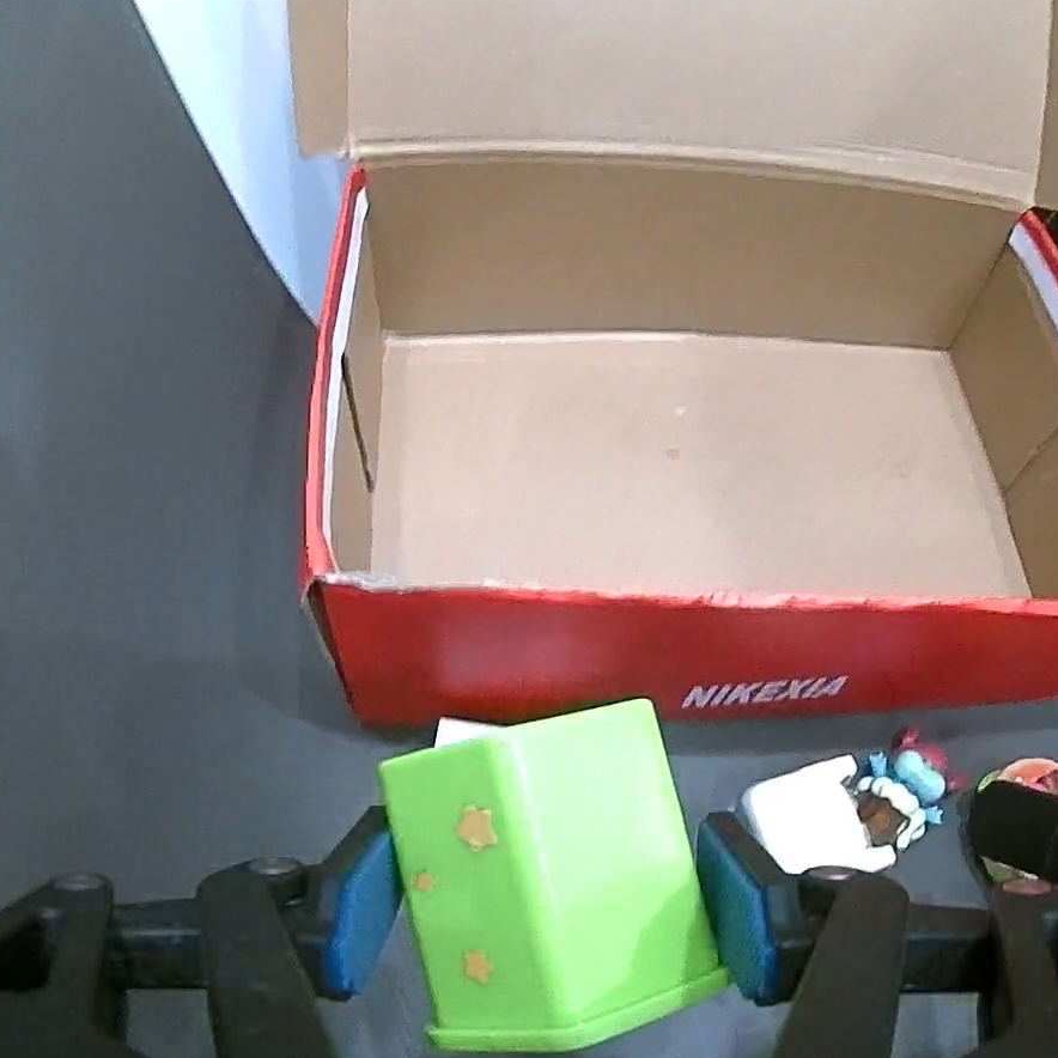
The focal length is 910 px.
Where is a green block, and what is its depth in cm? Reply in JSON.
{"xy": [548, 875], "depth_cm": 12.6}
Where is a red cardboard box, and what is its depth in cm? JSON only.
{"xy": [715, 389], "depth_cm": 44.0}
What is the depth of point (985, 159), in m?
0.326
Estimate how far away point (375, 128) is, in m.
0.344
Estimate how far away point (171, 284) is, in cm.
29.4
